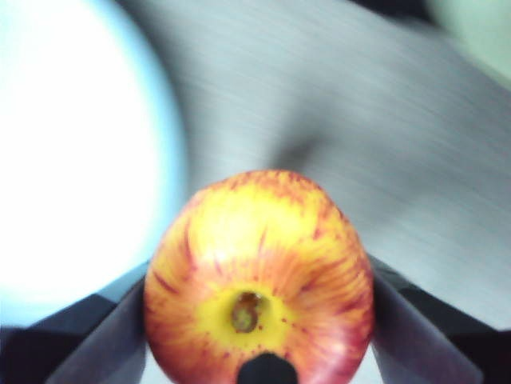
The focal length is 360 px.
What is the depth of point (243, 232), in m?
0.085
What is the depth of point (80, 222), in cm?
19.4
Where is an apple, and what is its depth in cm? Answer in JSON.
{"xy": [259, 270], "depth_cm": 8.4}
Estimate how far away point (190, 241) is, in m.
0.088
